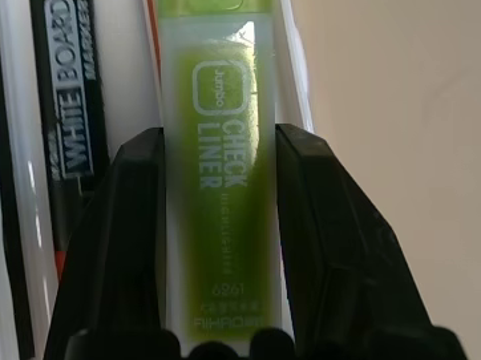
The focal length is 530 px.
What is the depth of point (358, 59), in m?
0.147
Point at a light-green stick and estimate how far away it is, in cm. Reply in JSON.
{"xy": [211, 57], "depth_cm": 11.2}
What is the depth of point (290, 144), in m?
0.108
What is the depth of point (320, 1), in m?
0.150
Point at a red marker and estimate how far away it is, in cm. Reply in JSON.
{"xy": [68, 90], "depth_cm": 13.6}
